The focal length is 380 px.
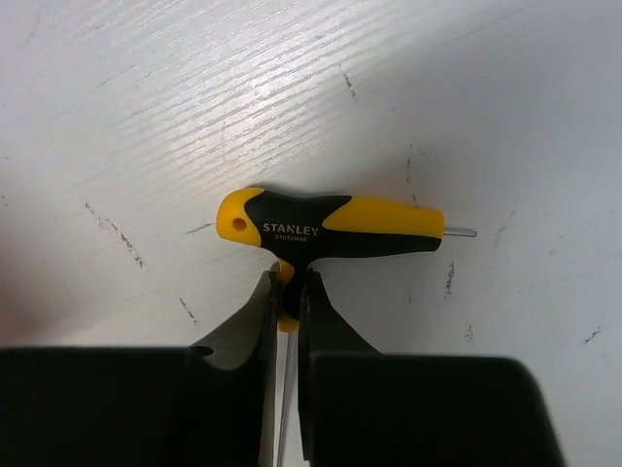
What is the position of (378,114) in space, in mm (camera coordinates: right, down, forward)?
(22, -41, 126)

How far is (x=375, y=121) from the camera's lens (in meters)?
0.13

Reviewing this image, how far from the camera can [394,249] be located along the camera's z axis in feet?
0.43

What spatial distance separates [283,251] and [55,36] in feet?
0.35

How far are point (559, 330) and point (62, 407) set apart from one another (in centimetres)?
16.5

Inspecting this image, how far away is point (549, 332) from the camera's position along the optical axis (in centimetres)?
14.6

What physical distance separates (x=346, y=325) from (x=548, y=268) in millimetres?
91

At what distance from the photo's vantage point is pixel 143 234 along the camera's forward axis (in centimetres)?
14.9

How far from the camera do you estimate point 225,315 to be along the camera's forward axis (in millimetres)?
158

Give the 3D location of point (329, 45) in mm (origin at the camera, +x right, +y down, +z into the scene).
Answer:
(6, -62, 121)

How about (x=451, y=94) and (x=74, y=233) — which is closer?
(x=451, y=94)

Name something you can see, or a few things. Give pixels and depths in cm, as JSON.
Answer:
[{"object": "T-handled rod", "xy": [330, 227], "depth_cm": 12.7}]

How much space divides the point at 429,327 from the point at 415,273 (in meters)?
0.02

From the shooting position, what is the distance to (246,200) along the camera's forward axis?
5.05 inches

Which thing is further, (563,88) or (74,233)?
(74,233)

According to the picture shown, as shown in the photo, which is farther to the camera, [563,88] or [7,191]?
[7,191]

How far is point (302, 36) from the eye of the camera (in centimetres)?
12.0

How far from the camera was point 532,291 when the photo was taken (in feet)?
0.47
